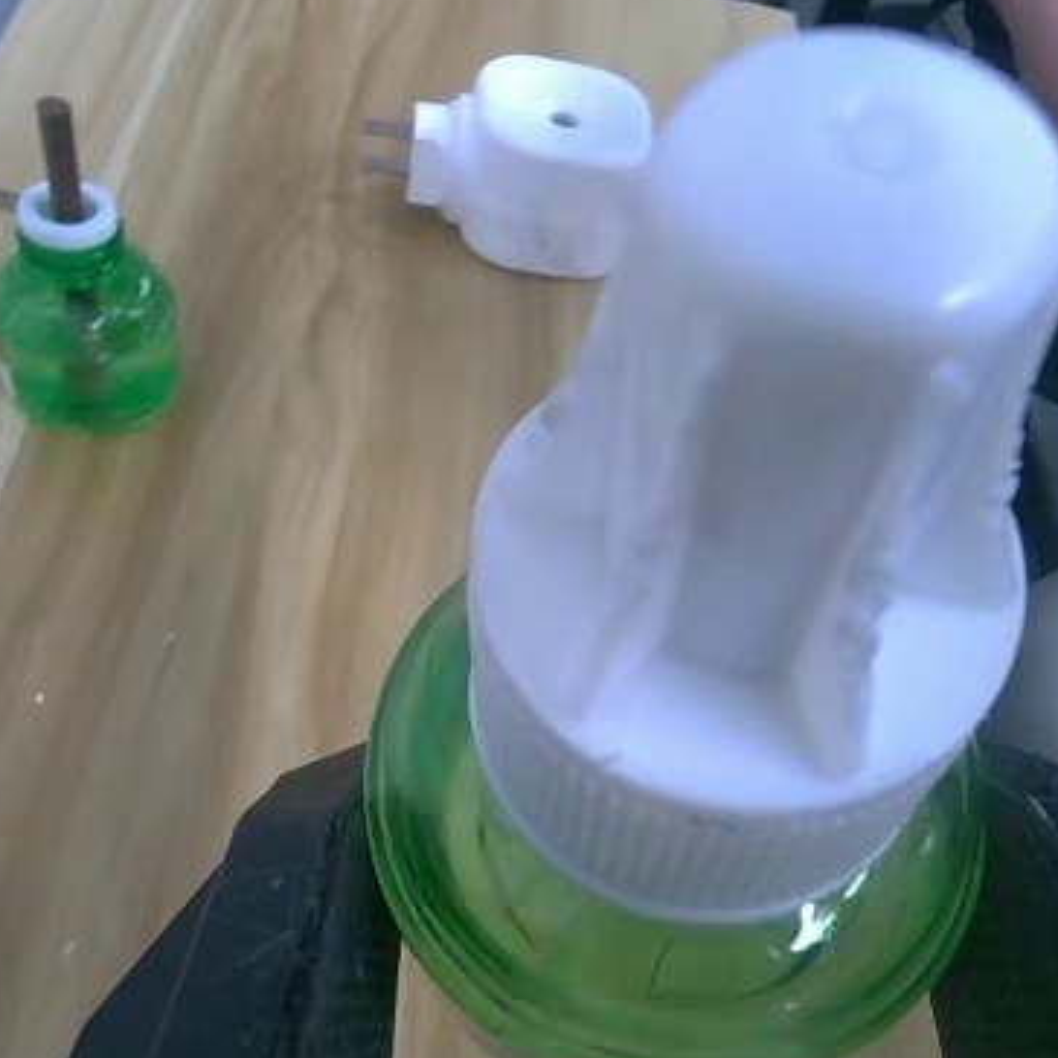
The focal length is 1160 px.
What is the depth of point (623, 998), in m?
0.07
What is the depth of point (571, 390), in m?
0.06
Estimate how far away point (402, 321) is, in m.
0.31
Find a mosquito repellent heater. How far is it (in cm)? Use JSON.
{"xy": [530, 158], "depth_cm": 29.0}
